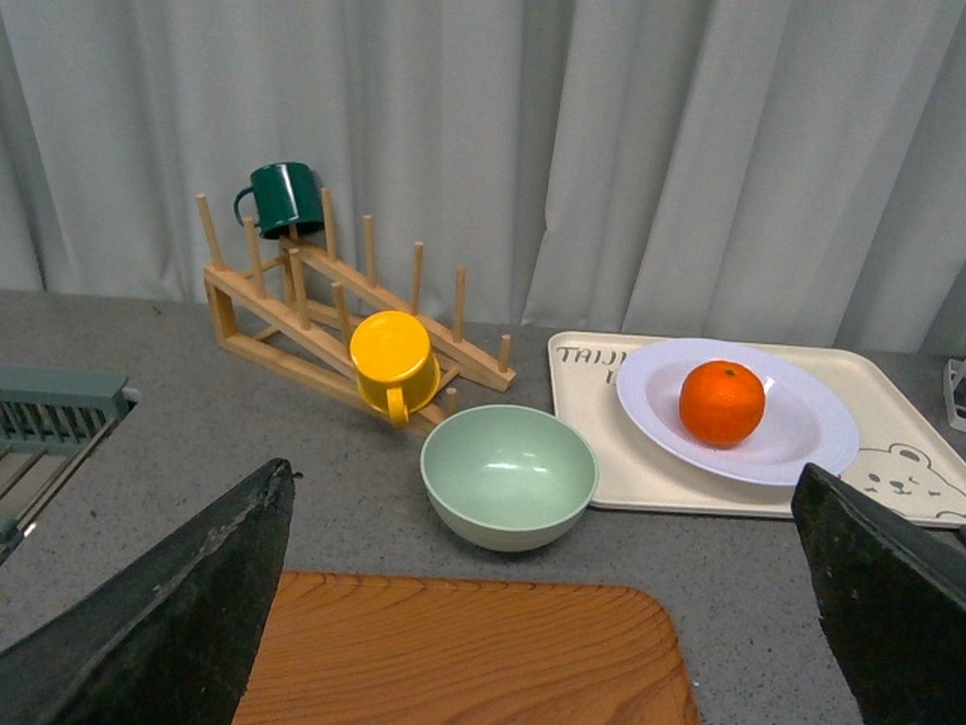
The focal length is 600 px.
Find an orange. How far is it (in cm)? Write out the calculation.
Position in the image: (723, 404)
Opposite edges: (711, 446), (732, 363)
Size in pixels = sqrt((732 - 711)^2 + (446 - 363)^2) = 86 px
Actual size: about 7.9 cm
Depth = focal length * actual size / size in pixels = 600 * 7.9 / 86 = 55.1 cm
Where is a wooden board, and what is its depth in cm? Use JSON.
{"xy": [455, 651], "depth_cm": 37.6}
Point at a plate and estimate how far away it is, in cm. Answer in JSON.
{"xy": [802, 429], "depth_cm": 60.1}
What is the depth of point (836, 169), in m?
0.636
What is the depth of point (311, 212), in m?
0.665
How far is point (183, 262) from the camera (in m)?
0.748
